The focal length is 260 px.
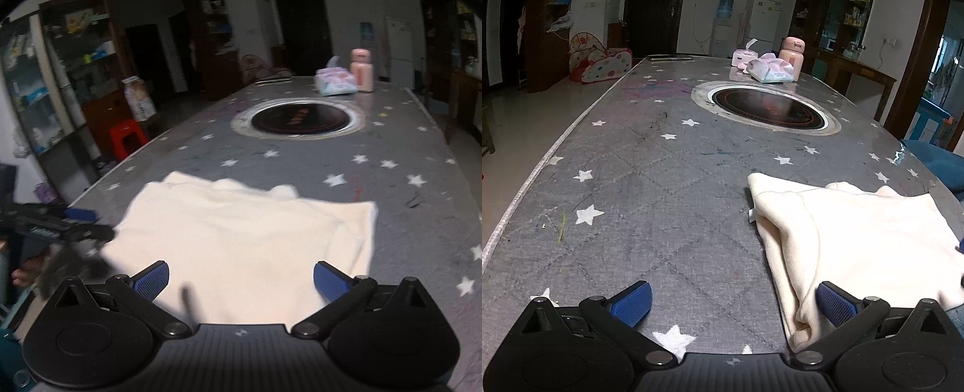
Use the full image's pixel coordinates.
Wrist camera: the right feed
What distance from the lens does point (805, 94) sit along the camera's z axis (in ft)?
2.18

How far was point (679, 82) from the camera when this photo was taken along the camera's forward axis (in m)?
0.56

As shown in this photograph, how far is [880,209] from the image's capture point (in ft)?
0.75

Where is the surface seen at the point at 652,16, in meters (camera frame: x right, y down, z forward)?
(-1.257, -3.202, 3.626)

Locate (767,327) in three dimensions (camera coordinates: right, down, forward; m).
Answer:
(0.028, 0.083, 0.146)

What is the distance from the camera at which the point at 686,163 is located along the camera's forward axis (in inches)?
11.12

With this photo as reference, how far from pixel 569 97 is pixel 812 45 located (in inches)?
148.41

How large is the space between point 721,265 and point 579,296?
104 millimetres

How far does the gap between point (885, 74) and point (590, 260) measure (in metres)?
2.71

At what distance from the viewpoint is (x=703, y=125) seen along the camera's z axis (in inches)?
14.56

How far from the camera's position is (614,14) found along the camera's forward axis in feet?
10.55

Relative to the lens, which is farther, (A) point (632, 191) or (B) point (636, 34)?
(B) point (636, 34)

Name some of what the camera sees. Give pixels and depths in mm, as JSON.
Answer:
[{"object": "round cooktop", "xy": [766, 109], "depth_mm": 496}, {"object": "pink bottle", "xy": [791, 58], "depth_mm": 718}]

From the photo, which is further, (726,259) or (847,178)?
(847,178)

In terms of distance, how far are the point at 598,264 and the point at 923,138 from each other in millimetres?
3589

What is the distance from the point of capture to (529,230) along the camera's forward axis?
17.7cm

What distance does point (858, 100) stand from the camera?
8.360ft
